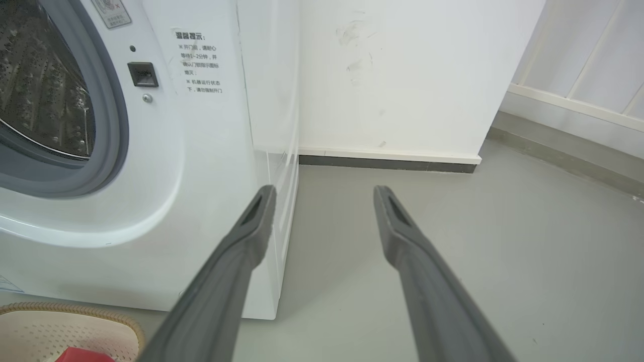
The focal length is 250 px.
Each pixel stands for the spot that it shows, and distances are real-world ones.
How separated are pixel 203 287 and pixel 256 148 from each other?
0.694 ft

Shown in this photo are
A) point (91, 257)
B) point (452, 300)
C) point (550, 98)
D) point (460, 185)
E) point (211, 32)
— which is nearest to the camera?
point (452, 300)

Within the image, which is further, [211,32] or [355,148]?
[355,148]

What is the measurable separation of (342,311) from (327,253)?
6.00 inches

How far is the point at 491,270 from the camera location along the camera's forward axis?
62.2cm

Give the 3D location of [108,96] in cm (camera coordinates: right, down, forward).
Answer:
(-21.0, -8.2, 23.9)

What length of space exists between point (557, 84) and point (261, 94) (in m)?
1.507

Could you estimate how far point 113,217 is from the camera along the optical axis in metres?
0.347

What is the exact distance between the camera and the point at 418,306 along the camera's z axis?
0.229 ft

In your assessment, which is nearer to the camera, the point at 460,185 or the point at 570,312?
the point at 570,312

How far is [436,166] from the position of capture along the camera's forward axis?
953 mm

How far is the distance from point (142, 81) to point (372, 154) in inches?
30.93

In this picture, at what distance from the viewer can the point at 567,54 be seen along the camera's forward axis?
1.058 meters

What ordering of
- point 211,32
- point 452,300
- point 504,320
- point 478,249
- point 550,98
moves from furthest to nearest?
point 550,98, point 478,249, point 504,320, point 211,32, point 452,300

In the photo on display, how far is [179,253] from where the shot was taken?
36.0 cm

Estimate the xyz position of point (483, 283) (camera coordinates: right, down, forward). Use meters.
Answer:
(0.395, 0.256, 0.592)

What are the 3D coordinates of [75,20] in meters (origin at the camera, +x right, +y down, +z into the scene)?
(-0.210, -0.135, 0.199)

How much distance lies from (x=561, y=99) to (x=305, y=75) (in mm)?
1229

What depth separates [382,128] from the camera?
2.875ft

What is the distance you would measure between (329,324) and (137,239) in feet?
1.277

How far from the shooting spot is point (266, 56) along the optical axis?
0.949 feet

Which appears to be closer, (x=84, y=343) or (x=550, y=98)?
(x=84, y=343)

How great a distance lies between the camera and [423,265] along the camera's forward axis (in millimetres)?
76
